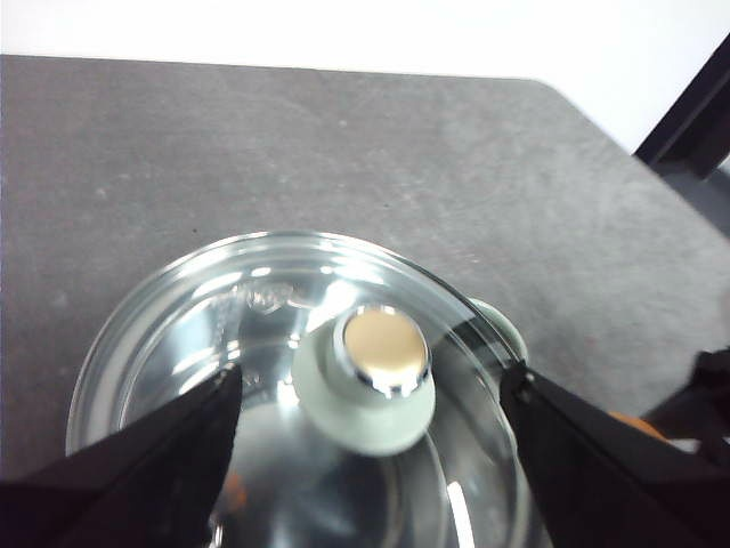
- point (70, 443) depth (inches): 8.3
- closer one (point (358, 491), point (164, 54)): point (358, 491)
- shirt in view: No
